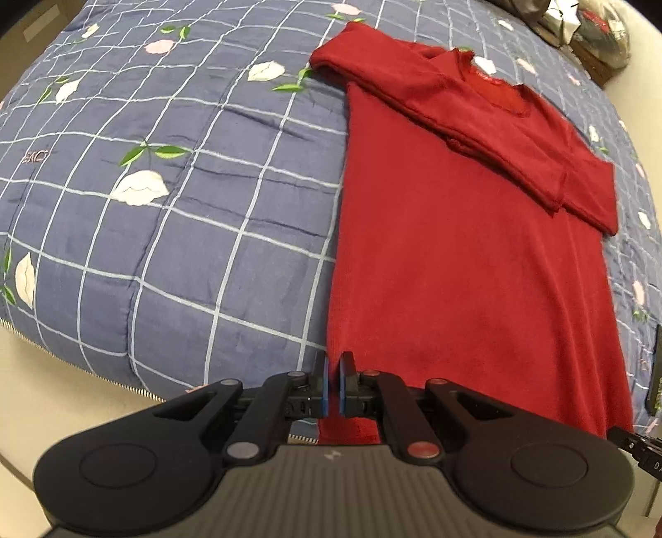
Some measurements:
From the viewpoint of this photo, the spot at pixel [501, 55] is 413 millimetres away.
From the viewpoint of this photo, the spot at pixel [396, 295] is 227 millimetres away.
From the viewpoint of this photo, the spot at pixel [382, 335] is 215 millimetres away.
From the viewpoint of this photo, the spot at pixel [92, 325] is 211 millimetres away.
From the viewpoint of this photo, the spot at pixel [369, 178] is 260 millimetres away.
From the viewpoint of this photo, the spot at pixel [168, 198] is 241 millimetres away.
